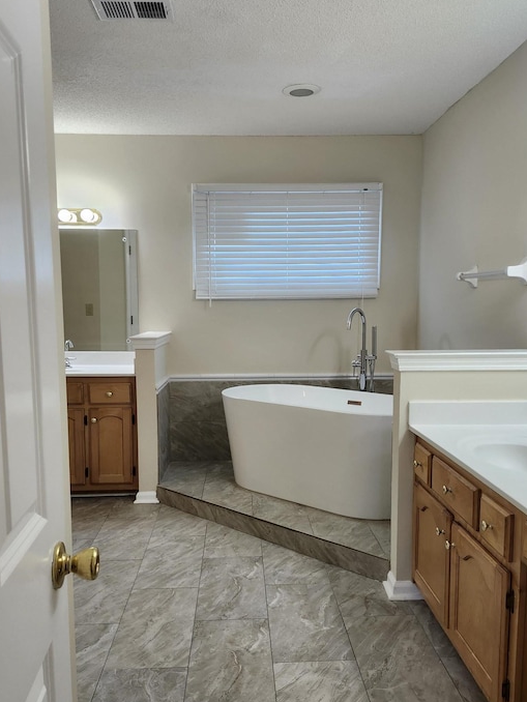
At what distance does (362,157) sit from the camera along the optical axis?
183 inches

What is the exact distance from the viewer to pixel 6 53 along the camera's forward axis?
74cm

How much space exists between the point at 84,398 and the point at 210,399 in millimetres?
992

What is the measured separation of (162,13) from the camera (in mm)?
2669

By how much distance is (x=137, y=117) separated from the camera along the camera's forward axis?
162 inches

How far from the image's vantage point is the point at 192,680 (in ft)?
7.11

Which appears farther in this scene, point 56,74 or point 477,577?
point 56,74

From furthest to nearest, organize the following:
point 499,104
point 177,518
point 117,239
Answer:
1. point 117,239
2. point 177,518
3. point 499,104

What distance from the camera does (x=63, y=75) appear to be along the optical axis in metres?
3.36

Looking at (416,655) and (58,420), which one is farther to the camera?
(416,655)

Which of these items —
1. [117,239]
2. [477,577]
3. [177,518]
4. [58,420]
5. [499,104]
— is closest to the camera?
[58,420]

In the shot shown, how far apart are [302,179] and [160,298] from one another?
1416 mm

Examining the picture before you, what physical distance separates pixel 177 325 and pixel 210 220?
2.78ft

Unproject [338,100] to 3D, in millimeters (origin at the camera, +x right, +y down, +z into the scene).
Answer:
(458, -1534, 3783)

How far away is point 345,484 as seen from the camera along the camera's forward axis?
138 inches

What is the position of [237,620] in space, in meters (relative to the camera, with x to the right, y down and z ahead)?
(-0.11, 1.20, 2.59)

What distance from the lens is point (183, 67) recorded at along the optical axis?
3.25m

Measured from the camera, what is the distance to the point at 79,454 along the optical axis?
4.17 meters

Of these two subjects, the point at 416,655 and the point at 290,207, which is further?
the point at 290,207

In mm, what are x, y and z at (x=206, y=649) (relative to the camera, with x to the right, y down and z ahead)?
(-232, 1215, 2369)

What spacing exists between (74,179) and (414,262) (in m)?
2.68

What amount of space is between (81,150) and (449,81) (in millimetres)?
2659

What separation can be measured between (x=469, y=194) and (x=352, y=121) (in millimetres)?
1054
